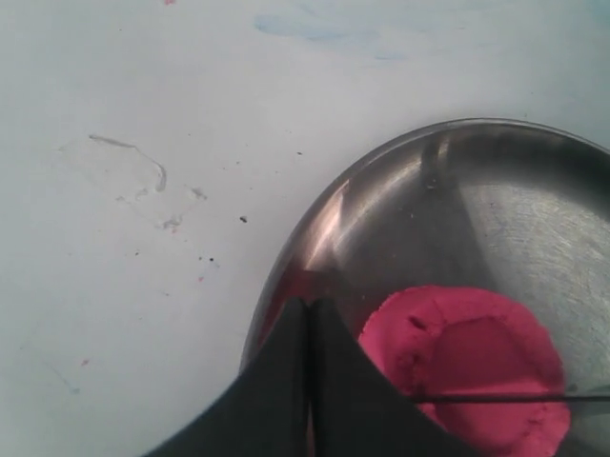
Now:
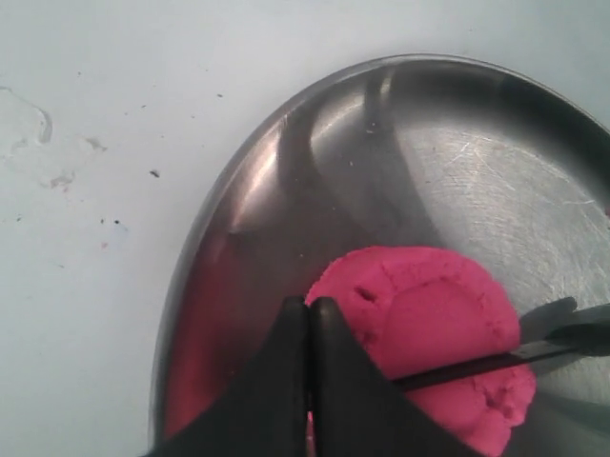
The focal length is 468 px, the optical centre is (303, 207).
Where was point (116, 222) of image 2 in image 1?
[211, 259]
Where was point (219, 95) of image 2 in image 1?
[299, 153]
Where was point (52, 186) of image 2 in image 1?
[164, 227]
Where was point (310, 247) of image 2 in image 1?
[372, 289]
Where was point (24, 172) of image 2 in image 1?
[144, 215]
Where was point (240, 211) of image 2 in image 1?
[314, 253]
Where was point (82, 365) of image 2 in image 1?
[180, 377]
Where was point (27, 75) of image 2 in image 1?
[149, 136]
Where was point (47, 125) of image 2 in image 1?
[162, 177]
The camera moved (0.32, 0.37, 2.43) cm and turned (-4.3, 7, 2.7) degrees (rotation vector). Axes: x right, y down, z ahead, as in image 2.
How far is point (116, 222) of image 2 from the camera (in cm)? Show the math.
Match in image 1: (211, 259)
Lens distortion: small
Corrected for the turn = (211, 259) rotated by (4.3, -7, -2.7) degrees = (152, 230)
Parallax in x = 152 − 116 = 36 px
Pixels from centre = 152 − 303 = -151 px
Depth = (focal length × move right − pixels from centre × move ahead) ÷ parallax = (468 × 0.32 − (-151) × 2.43) ÷ 36 = (149.76 − (-366.93)) ÷ 36 = 516.69 ÷ 36 = 14.4 cm
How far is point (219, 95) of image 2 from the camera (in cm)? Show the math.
Match in image 1: (299, 153)
Lens distortion: small
Corrected for the turn = (299, 153) rotated by (4.3, -7, -2.7) degrees = (238, 118)
Parallax in y = 118 − 95 = 23 px
Pixels from centre = 118 − 207 = -89 px
Depth = (focal length × move down − pixels from centre × move ahead) ÷ parallax = (468 × 0.37 − (-89) × 2.43) ÷ 23 = (173.16 − (-216.27)) ÷ 23 = 389.43 ÷ 23 = 16.9 cm
